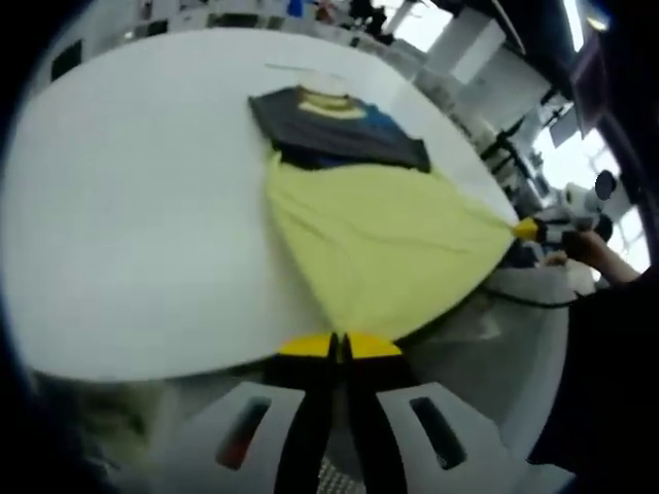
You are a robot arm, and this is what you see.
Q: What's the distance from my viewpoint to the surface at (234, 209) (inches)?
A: 7.8 in from the camera.
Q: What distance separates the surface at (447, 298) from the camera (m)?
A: 0.190 m.
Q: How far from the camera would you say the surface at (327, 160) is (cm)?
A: About 26.4 cm from the camera.
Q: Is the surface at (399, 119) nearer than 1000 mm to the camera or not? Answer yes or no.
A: Yes
